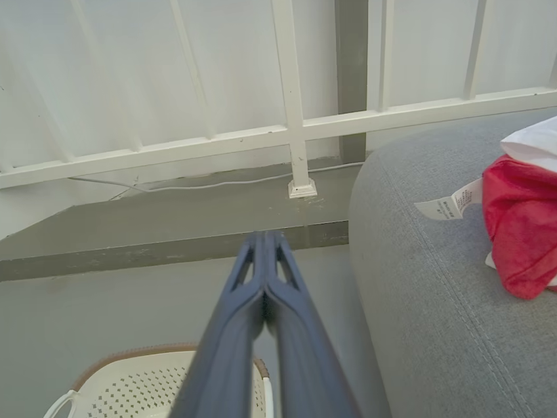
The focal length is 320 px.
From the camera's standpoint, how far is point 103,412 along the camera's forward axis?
0.445 meters

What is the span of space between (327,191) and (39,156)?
0.831 meters

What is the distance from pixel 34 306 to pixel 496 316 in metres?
0.942

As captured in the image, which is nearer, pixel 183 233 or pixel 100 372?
pixel 100 372

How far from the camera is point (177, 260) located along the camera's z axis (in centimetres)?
80.0

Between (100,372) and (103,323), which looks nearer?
(100,372)

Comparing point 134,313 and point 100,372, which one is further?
point 134,313

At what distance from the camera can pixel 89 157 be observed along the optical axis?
30.91 inches

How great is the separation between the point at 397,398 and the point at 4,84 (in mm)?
1069

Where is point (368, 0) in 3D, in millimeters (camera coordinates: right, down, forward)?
(214, -495, 783)

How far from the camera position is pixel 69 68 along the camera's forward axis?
876 mm

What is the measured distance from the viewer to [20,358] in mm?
631

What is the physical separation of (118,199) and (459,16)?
106.8 cm

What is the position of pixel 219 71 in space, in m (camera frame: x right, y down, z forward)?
(-0.167, -0.389, 0.908)

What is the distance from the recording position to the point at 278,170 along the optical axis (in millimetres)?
980

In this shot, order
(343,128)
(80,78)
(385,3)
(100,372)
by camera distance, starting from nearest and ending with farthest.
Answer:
1. (100,372)
2. (385,3)
3. (343,128)
4. (80,78)

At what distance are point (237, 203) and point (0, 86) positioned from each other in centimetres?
68.4

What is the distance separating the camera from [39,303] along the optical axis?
0.754 meters

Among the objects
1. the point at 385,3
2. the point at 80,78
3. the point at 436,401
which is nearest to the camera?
the point at 436,401

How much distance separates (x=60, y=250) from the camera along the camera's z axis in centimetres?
79.7

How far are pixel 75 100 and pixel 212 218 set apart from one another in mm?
581

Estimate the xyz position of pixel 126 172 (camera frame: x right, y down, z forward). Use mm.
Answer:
(-491, -119, 1008)

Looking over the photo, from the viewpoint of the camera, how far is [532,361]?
21.0 cm
